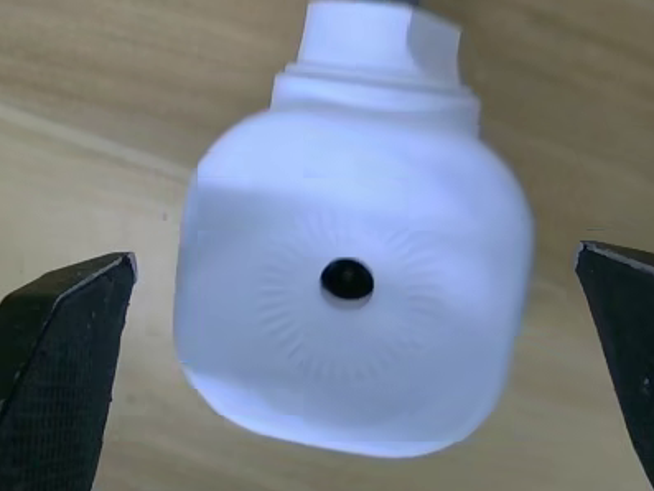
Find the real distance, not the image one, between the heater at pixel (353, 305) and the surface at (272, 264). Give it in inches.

0.5 inches

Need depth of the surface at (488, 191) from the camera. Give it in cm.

9.0 centimeters

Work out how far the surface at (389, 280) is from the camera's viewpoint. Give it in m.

0.093 meters

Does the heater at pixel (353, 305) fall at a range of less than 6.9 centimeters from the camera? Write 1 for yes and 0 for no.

0

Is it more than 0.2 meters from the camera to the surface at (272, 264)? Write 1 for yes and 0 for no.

0

